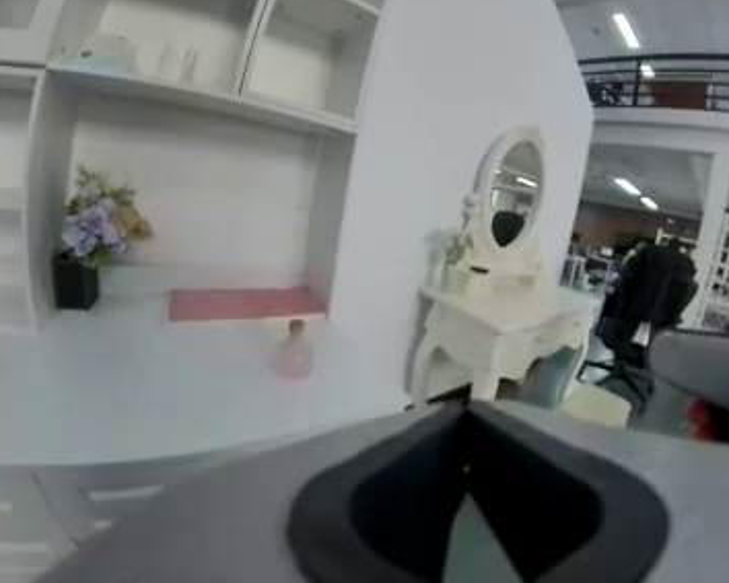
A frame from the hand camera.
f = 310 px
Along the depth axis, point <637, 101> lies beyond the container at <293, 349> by 180.1 centimetres.
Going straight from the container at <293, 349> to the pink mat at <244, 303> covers 36.7 centimetres.
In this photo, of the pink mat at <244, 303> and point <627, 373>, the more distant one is point <627, 373>.
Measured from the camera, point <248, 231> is 99.5 centimetres away.
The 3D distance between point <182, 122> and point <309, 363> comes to 74.3 centimetres.
